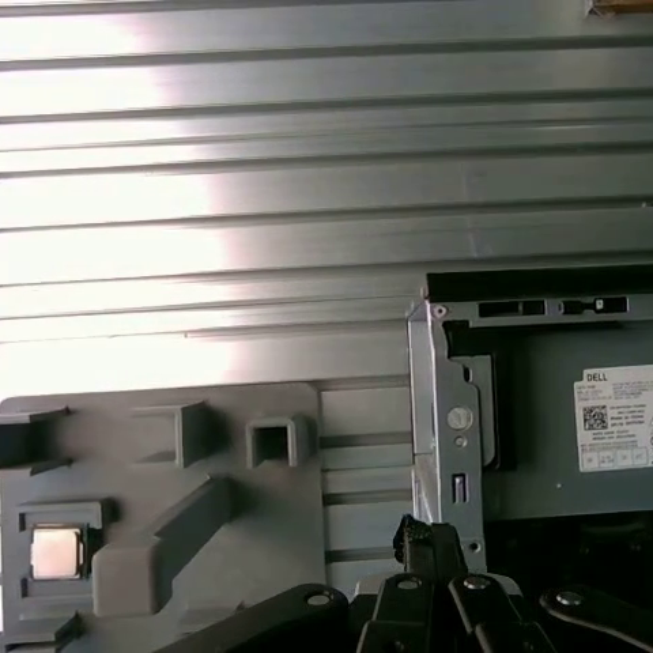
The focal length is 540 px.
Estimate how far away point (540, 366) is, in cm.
22.3
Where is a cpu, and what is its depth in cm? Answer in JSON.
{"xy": [55, 551], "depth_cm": 35.0}
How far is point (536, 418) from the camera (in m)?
0.223
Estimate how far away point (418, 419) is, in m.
0.371
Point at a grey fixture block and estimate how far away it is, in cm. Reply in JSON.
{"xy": [142, 449], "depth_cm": 36.8}
